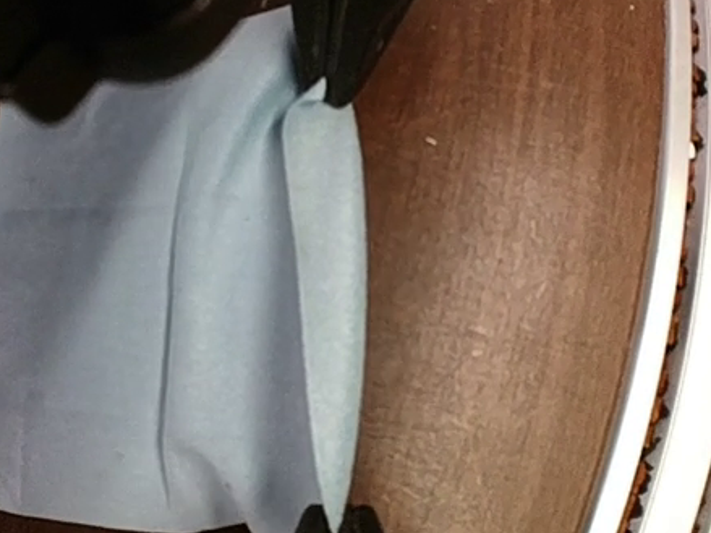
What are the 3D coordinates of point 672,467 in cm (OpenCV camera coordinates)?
(9.6, 6.1, 13.9)

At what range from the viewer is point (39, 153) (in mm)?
134

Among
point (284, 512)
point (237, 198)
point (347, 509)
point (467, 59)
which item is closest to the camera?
point (347, 509)

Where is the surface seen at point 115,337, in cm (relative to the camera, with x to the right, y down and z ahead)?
(-6.0, 1.8, 12.7)

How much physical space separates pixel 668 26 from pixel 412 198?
0.428ft

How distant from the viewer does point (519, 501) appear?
0.133 metres

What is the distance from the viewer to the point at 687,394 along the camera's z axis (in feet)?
0.471

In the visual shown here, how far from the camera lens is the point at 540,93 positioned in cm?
15.7

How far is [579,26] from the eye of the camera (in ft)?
0.541

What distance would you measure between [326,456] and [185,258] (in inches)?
2.41

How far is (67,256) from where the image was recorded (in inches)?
5.10

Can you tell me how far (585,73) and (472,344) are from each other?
97 mm

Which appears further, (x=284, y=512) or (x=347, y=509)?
(x=284, y=512)

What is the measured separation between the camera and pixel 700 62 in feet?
0.562

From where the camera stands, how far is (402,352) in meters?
0.137

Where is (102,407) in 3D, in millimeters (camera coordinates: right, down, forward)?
(-63, 36, 123)

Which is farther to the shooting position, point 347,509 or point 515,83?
point 515,83

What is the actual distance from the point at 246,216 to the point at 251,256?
0.41 inches

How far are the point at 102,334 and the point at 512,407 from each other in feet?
0.352

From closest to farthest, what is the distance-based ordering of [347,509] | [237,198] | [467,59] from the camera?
[347,509] < [237,198] < [467,59]

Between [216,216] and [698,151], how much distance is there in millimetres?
160

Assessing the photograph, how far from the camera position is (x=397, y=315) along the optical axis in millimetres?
138

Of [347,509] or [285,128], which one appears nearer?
[347,509]
